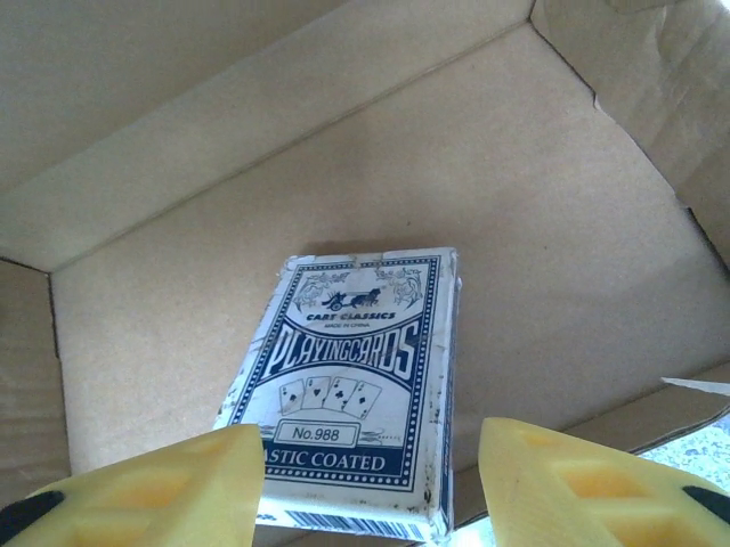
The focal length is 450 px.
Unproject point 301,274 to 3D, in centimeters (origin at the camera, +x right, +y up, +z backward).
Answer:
(-2.5, 0.0, -17.0)

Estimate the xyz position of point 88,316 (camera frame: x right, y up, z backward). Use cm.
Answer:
(-13.8, -2.1, -22.0)

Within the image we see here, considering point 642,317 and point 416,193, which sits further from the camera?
point 416,193

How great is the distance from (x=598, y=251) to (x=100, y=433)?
22.1 cm

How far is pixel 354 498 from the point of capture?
107 millimetres

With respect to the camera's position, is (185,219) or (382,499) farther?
(185,219)

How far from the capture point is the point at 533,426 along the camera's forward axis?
0.085 m

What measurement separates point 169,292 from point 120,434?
6.6 centimetres

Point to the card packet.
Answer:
[354, 376]

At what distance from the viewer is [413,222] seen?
0.188 meters

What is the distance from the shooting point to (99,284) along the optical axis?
0.225 metres

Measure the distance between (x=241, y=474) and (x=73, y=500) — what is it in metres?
0.026

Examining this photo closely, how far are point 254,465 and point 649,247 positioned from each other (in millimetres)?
151

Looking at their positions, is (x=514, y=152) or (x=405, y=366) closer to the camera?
(x=405, y=366)

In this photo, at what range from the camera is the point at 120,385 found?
0.659 ft

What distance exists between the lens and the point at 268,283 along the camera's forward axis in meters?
0.198

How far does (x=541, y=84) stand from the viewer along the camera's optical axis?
0.194 meters

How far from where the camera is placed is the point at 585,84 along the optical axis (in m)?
0.188
